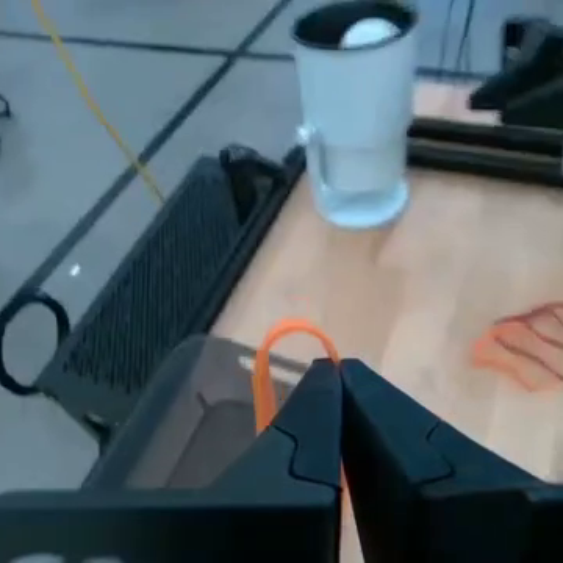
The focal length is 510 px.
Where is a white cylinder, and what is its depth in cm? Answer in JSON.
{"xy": [355, 77], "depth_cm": 40.2}
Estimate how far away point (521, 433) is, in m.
0.38
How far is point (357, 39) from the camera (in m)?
0.41
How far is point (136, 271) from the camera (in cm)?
91.0
